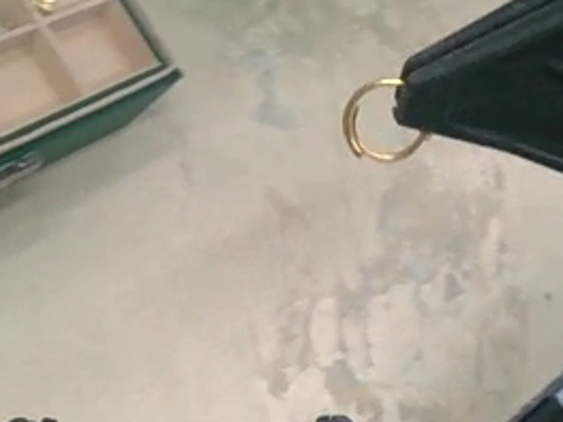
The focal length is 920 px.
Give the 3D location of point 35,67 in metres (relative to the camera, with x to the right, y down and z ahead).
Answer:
(-0.115, -0.066, 0.429)

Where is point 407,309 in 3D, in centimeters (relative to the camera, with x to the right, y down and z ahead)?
(7.9, 6.3, 58.6)

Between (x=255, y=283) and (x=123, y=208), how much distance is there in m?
0.089

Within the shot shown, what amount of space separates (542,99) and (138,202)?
0.301 m

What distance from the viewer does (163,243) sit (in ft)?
1.606

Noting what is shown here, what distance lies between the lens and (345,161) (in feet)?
1.966

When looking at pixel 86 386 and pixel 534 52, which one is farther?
pixel 86 386

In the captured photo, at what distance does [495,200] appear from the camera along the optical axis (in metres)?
0.684

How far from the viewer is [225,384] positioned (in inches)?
18.99

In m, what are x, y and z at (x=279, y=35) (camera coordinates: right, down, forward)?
(-0.003, -0.112, 0.603)

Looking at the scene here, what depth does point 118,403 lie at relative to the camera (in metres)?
0.439

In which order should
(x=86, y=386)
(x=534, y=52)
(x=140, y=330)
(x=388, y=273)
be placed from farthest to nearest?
(x=388, y=273) > (x=140, y=330) > (x=86, y=386) > (x=534, y=52)

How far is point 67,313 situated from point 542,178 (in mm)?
427

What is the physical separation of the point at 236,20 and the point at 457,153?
0.195 meters

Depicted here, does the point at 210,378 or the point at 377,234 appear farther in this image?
the point at 377,234

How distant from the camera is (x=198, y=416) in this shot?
46.4cm

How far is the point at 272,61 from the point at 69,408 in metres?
0.268

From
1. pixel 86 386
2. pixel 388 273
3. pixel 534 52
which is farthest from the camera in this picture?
pixel 388 273

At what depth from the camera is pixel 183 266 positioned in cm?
49.2

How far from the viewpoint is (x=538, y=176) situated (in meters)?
0.728

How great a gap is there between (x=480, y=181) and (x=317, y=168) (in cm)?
15.7

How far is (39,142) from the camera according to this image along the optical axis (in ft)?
1.308
